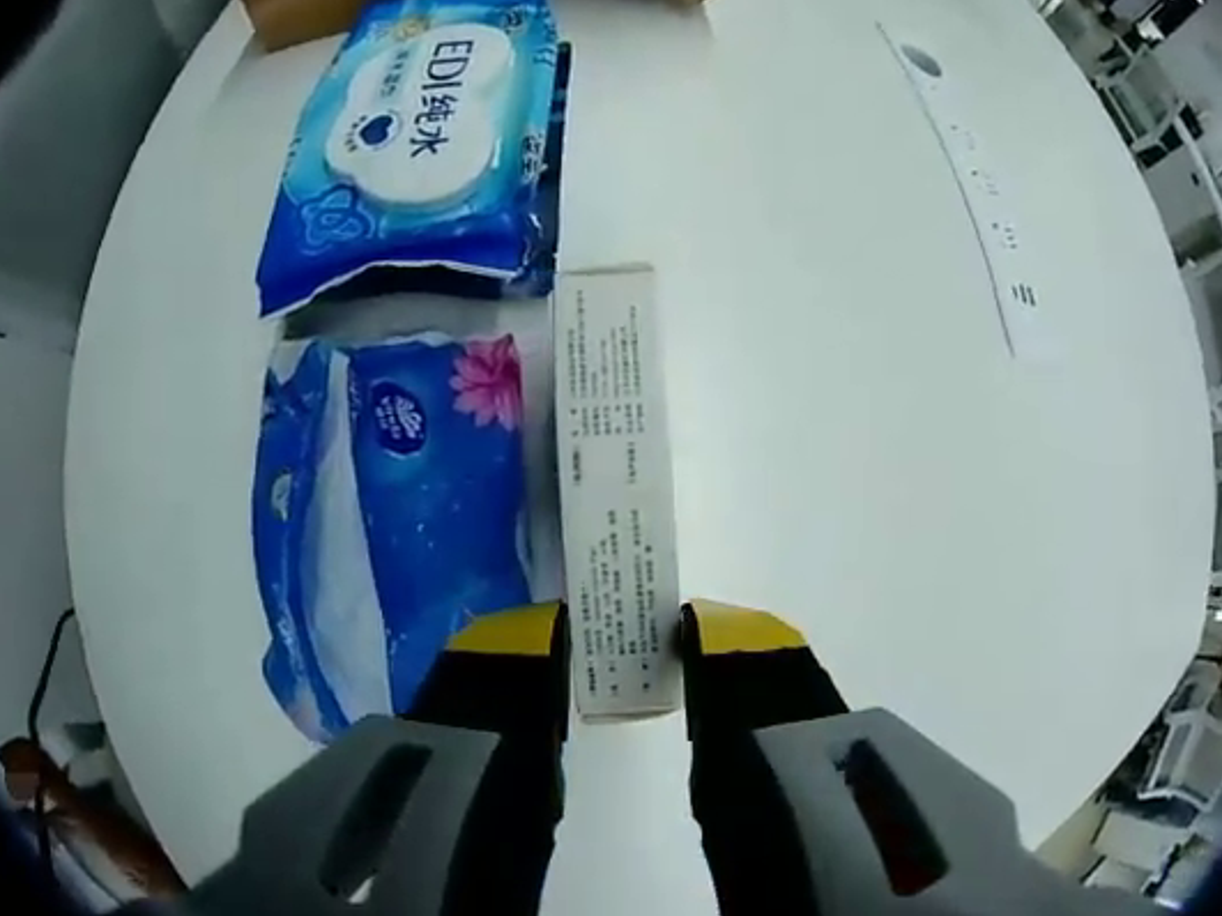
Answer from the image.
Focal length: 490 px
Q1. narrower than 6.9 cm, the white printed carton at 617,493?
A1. Yes

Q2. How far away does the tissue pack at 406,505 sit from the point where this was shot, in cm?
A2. From the lens, the tissue pack at 406,505 is about 11.3 cm away.

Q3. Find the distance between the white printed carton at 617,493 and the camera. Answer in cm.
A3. The white printed carton at 617,493 lies at roughly 11.8 cm from the camera.

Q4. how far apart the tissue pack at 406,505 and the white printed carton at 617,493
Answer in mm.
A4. The vector from the tissue pack at 406,505 to the white printed carton at 617,493 has a length of 55 mm.

